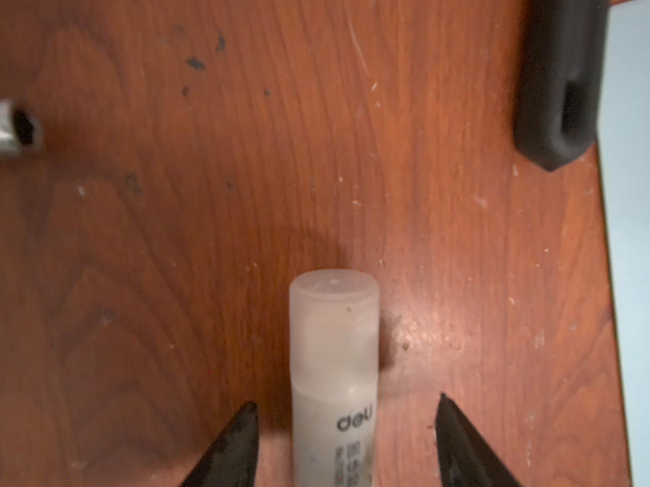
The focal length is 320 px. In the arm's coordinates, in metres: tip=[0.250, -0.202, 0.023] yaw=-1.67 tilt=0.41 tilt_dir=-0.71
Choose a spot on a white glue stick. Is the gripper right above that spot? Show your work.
White glue stick: at (327, 445)
Where the gripper would land: (346, 418)
Offset right in the image ≈ -0.008 m
Offset up in the image ≈ 0.001 m
Image right, in the arm's axes = (cos(yaw), sin(yaw)) = (cos(-1.67), sin(-1.67)) = (-0.099, -0.995)
Image up, in the arm's axes = (-sin(yaw), cos(yaw)) = (0.995, -0.099)
Move = offset right × image right + offset up × image up = -0.008 × (-0.099, -0.995) + 0.001 × (0.995, -0.099) = (0.002, 0.008) m
Goal = tip + move = (0.250, -0.202) + (0.002, 0.008) = (0.252, -0.194) m
Length of the move = √(0.002² + 0.008²) = 0.008 m
Lined up (within 0.02 m)? 0.008 < 0.02, so yes
